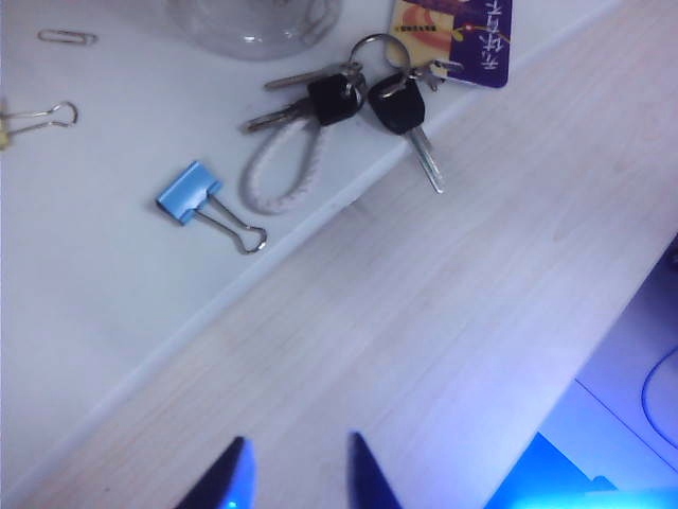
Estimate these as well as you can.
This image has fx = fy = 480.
The blue binder clip at 191,192 lies roughly 5.7 inches from the fingertips.
